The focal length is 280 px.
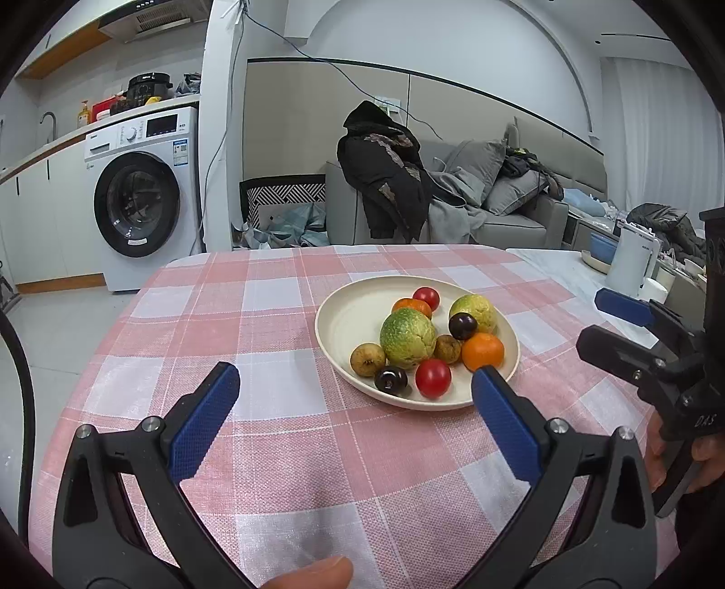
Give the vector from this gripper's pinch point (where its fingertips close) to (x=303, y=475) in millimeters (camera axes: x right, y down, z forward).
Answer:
(-32, 84, 11)

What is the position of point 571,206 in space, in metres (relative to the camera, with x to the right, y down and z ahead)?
(1.400, -0.498, 1.353)

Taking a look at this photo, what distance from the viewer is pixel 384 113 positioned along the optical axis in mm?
1019

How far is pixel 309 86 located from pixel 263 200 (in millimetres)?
760

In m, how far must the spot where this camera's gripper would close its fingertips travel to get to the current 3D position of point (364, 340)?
0.13

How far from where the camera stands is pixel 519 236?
1245 millimetres

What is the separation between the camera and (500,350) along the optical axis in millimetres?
214

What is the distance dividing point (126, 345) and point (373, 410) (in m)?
0.26

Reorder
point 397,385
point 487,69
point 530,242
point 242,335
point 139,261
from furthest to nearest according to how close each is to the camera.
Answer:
point 487,69 → point 530,242 → point 139,261 → point 242,335 → point 397,385

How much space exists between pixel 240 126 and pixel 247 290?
1358mm

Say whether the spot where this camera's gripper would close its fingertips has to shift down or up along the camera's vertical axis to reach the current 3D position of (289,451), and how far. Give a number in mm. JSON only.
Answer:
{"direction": "down", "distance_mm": 76}

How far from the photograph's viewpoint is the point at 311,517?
0.12 m

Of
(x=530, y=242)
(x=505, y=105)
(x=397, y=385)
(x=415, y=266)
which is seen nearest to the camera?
(x=397, y=385)

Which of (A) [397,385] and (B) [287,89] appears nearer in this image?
(A) [397,385]

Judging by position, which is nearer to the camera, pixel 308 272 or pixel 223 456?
pixel 223 456

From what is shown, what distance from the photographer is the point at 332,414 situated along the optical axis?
7.40 inches

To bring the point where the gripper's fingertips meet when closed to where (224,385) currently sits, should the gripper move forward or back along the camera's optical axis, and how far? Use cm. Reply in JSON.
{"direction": "back", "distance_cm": 3.7}

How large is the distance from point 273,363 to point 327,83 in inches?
66.90

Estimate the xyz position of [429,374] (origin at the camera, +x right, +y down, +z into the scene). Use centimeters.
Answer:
(5.5, 6.7, 19.3)

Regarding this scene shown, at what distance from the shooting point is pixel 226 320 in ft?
0.91

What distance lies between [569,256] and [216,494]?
4.008 feet

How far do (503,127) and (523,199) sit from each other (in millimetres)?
836

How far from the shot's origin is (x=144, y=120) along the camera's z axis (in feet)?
2.46

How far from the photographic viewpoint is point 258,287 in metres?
0.34

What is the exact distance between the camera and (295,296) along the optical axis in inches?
13.05

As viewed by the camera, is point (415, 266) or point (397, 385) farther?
point (415, 266)

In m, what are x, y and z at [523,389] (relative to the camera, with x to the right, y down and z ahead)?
(0.153, 0.096, 0.207)
